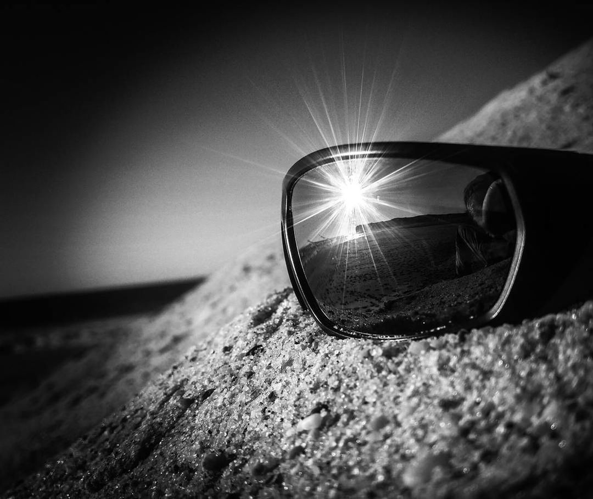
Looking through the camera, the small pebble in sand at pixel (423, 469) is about 88 mm away.
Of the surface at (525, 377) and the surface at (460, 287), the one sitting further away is the surface at (460, 287).
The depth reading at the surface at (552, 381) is 90 mm.
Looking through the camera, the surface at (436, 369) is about 109 mm away.
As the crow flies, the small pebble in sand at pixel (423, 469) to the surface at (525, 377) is 33 mm.
